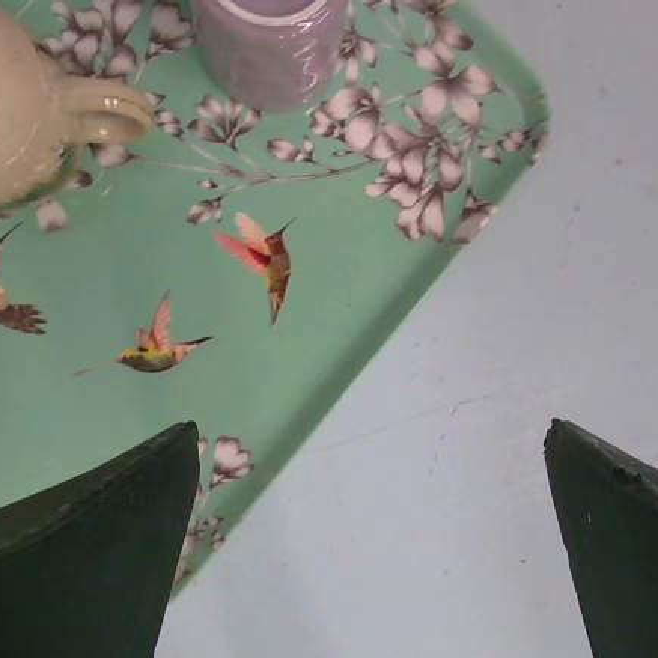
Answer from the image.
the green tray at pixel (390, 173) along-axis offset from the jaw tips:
262 millimetres
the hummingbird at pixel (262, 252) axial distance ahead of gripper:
213 millimetres
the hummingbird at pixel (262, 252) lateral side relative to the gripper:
Left
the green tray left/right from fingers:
Right 10 millimetres
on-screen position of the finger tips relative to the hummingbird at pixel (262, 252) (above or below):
Below
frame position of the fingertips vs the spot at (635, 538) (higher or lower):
Higher
